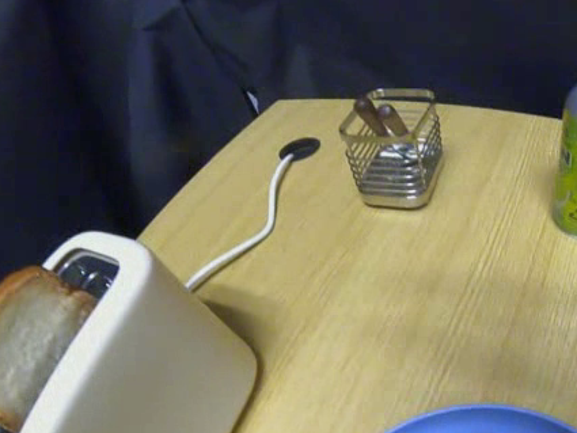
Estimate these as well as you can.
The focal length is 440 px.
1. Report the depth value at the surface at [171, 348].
10.2 inches
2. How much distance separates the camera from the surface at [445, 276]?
14.3 inches
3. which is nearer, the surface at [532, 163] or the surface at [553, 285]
the surface at [553, 285]
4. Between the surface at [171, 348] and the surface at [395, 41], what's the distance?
26.4 inches
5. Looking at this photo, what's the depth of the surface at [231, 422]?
11.9 inches
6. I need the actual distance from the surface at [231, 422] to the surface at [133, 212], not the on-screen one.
29.8 inches
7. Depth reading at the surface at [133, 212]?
38.1 inches
